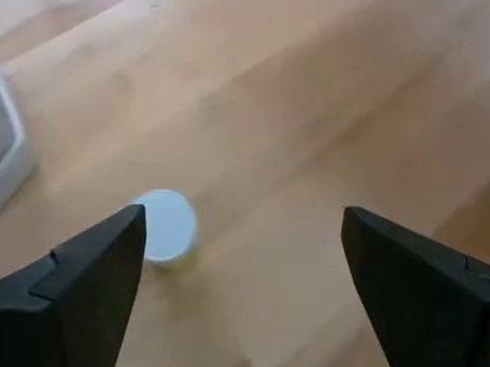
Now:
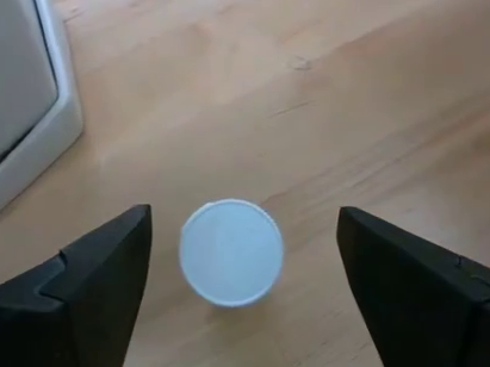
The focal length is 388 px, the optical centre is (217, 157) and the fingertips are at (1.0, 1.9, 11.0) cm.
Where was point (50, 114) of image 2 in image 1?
[9, 154]
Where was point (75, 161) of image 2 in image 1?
[32, 191]
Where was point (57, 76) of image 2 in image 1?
[12, 124]
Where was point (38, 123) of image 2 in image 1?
out of view
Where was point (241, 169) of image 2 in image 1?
[168, 178]
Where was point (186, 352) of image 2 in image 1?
[143, 328]
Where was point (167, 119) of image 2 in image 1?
[105, 148]
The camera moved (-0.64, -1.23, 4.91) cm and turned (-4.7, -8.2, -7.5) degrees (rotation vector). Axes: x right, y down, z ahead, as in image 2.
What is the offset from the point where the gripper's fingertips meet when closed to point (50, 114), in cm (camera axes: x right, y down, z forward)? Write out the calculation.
In image 1: (9, 154)
Lens distortion: small
With the camera's turn undone = (9, 154) rotated by (4.7, 8.2, 7.5) degrees = (79, 101)
Shift in x = 79 - 50 = 29 px
Pixels from centre = 79 - 217 = -138 px
Depth = (focal length * move right - pixels from centre * move ahead) / shift = (388 * (-0.64) - (-138) * 4.91) / 29 = (-248.32 - (-677.58)) / 29 = 429.26 / 29 = 14.8 cm
Right of the camera = (x - centre x) * depth / focal length = (50 - 217) * 14.8 / 388 = -6.4 cm
Down from the camera = (y - centre y) * depth / focal length = (114 - 157) * 14.8 / 388 = -1.6 cm
From the fingertips = (right, down, depth) - fingertips = (-6.4, -1.6, 14.8) - (1.0, 1.9, 11.0) = (-7.4, -3.5, 3.8) cm
Between the fingers? no
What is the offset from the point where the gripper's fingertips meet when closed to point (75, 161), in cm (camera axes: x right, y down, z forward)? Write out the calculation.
In image 1: (32, 191)
Lens distortion: small
With the camera's turn undone = (32, 191) rotated by (4.7, 8.2, 7.5) degrees = (96, 139)
Shift in y = 139 - 161 = -22 px
Pixels from centre = 139 - 157 = -18 px
Depth = (focal length * move down - pixels from centre * move ahead) / shift = (388 * (-1.23) - (-18) * 4.91) / (-22) = (-477.24 - (-88.38)) / (-22) = -388.86 / (-22) = 17.7 cm
Right of the camera = (x - centre x) * depth / focal length = (75 - 217) * 17.7 / 388 = -6.5 cm
Down from the camera = (y - centre y) * depth / focal length = (161 - 157) * 17.7 / 388 = 0.2 cm
From the fingertips = (right, down, depth) - fingertips = (-6.5, 0.2, 17.7) - (1.0, 1.9, 11.0) = (-7.5, -1.7, 6.7) cm
Between the fingers? no
